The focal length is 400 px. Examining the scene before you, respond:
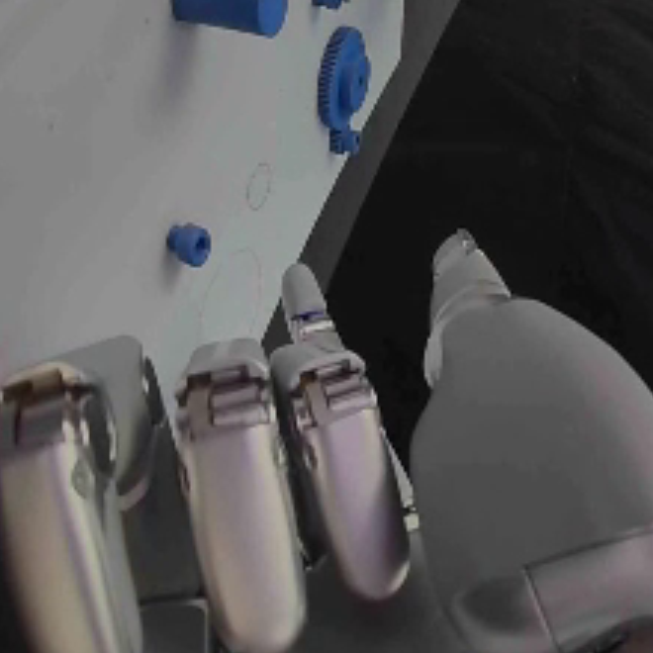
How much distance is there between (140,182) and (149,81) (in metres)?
0.03

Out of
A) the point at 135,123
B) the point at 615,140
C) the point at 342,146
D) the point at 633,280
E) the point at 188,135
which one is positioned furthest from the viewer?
the point at 615,140

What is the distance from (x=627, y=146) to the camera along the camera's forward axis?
0.80 m

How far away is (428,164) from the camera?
2.680 feet

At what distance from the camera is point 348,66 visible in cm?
25.3

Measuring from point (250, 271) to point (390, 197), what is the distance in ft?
1.99

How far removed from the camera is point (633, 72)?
0.92m

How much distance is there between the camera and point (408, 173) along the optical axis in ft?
2.67

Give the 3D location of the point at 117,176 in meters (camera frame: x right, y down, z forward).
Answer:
(-0.071, -0.038, 0.122)

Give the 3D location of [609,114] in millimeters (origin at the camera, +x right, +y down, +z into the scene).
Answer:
(767, -483, 845)

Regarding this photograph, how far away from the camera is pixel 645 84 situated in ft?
2.93

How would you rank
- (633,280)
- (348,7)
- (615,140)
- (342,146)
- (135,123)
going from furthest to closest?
1. (615,140)
2. (633,280)
3. (342,146)
4. (348,7)
5. (135,123)

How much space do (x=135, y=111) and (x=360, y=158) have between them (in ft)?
0.99

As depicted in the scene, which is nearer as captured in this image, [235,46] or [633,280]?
[235,46]

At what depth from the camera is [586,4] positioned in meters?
1.07

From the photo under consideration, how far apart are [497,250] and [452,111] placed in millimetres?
326

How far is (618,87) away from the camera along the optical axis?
0.89 metres

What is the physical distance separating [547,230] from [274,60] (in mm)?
742

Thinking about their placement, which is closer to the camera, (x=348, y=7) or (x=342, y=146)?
(x=348, y=7)

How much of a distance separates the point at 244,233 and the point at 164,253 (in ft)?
0.25

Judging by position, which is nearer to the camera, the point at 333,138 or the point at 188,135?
the point at 188,135

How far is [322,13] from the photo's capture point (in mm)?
223

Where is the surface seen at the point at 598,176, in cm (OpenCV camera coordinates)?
(64.4, -29.5, 77.6)
